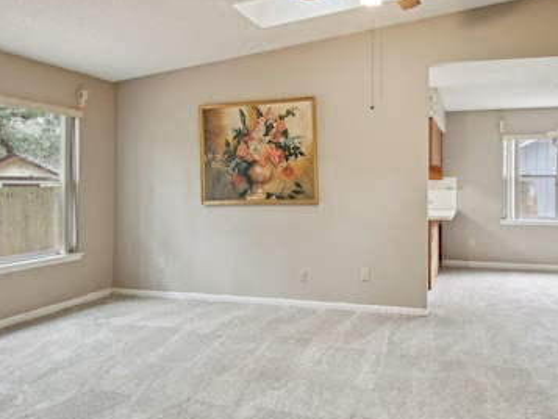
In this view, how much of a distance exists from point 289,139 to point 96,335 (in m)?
2.45

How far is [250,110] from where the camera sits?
4313 millimetres

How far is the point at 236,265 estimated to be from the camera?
4.52 metres

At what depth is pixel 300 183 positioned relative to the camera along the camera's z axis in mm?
4172

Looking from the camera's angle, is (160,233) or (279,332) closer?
(279,332)

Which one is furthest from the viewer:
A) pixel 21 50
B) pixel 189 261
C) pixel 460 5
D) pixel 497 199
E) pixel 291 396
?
pixel 497 199

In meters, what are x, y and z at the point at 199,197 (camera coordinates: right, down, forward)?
(-0.84, -0.14, 4.67)

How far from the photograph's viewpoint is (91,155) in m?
4.82

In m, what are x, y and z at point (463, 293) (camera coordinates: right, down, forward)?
(2.21, 0.99, 4.56)

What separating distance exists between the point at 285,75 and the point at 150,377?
9.72 ft

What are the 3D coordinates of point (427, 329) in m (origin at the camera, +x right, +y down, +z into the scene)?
(1.32, 1.04, 3.43)

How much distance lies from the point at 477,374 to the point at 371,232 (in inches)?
65.7

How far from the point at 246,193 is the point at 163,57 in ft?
5.33

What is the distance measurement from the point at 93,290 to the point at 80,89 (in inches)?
86.8

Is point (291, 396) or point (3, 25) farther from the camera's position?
point (3, 25)

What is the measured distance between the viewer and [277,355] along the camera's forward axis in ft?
10.0

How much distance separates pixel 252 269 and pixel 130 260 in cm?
155

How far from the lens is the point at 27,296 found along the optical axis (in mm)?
4262

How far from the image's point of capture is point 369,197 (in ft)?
12.9

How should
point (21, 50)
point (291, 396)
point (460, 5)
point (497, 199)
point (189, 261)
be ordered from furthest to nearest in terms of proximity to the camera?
point (497, 199) > point (189, 261) > point (21, 50) > point (460, 5) > point (291, 396)

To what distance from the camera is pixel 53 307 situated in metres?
4.49

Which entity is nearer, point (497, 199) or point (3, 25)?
point (3, 25)

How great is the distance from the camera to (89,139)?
4796 mm
